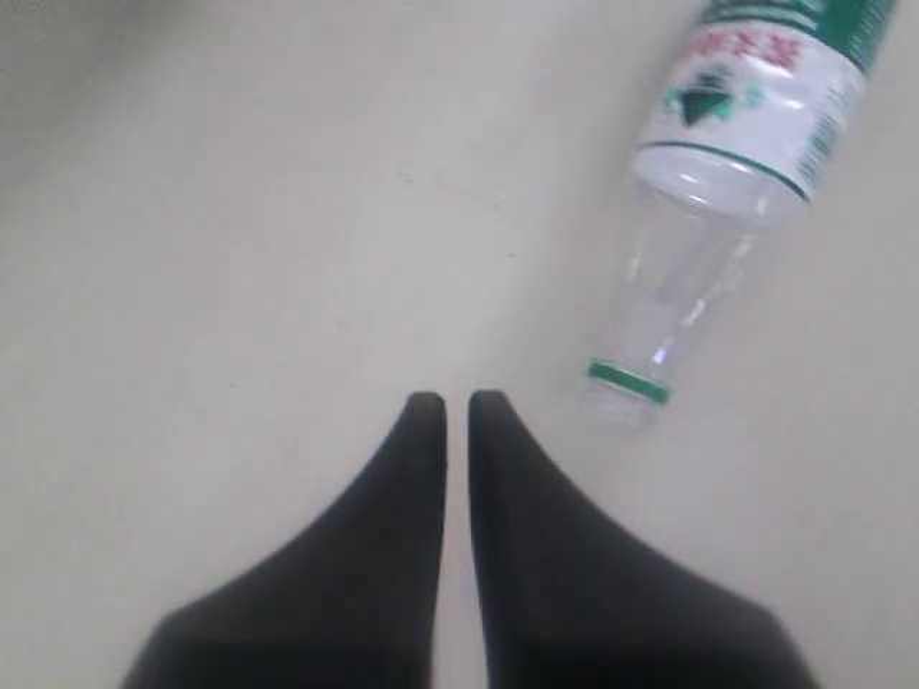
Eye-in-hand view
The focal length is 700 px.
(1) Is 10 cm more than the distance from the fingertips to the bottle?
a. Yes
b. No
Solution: b
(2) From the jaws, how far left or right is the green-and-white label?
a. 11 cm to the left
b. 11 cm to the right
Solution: b
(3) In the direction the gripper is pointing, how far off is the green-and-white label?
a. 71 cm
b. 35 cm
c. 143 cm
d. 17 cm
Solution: d
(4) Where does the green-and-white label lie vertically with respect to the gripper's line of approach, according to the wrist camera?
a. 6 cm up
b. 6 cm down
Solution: a
